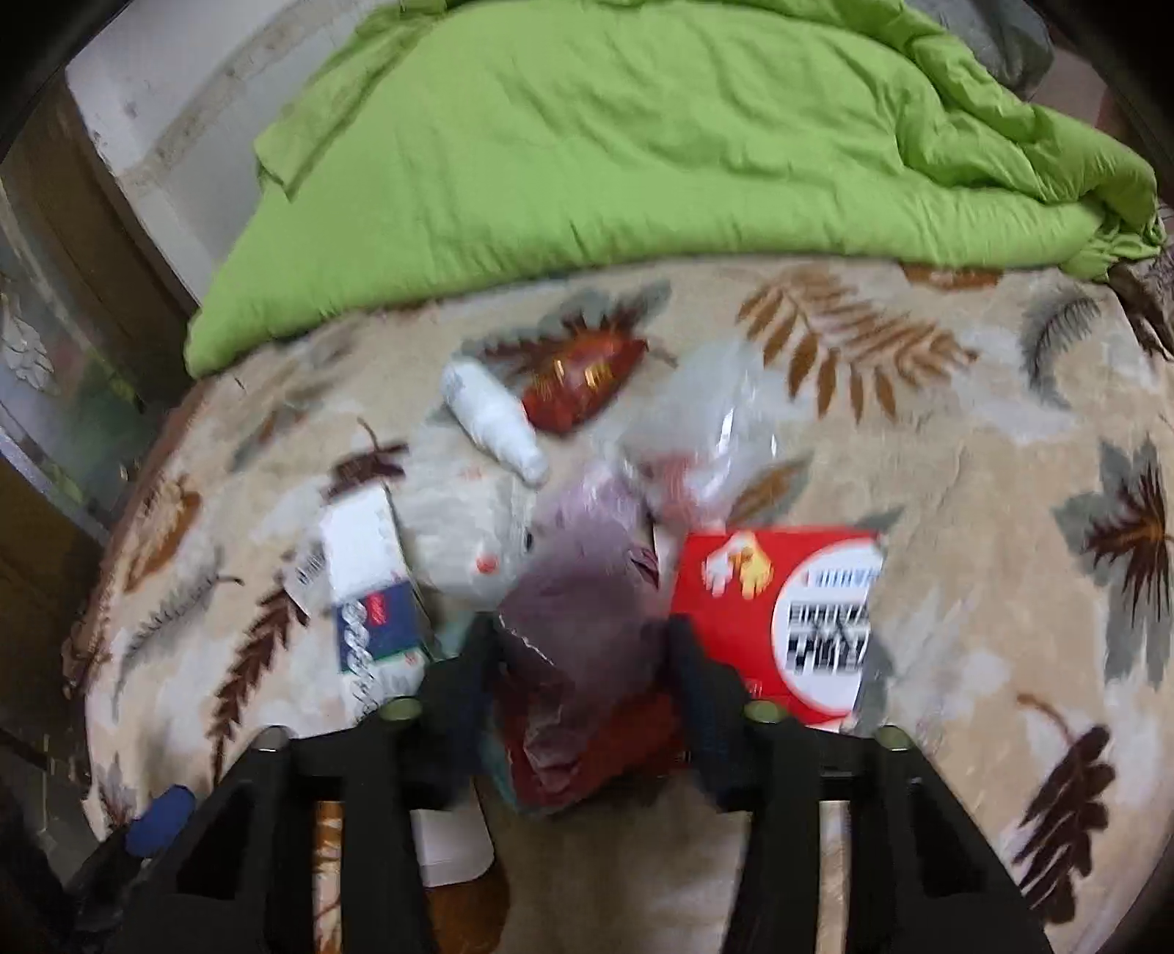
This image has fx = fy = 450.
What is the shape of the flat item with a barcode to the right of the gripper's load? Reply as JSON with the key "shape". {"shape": "rectangular"}
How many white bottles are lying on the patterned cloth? There is one white bottle.
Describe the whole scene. A black gripper holds a crumpled wrapper above a beige cloth with a leaf pattern. Small packages, clear plastic and a bottle are scattered on the cloth. A bright green blanket lies across the far side.
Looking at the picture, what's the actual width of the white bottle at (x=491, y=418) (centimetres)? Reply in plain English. roughly 3.0 centimeters
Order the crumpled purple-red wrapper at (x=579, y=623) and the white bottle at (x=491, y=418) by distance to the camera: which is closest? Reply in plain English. Looks like the crumpled purple-red wrapper.
